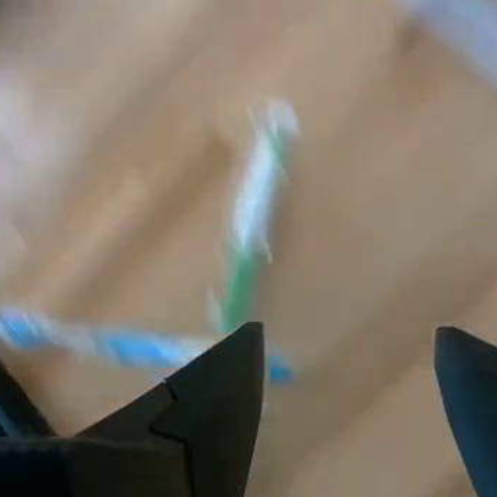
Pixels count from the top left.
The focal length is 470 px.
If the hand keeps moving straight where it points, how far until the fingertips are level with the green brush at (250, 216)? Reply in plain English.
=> Roughly 149 millimeters.
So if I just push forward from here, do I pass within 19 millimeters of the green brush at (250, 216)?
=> no
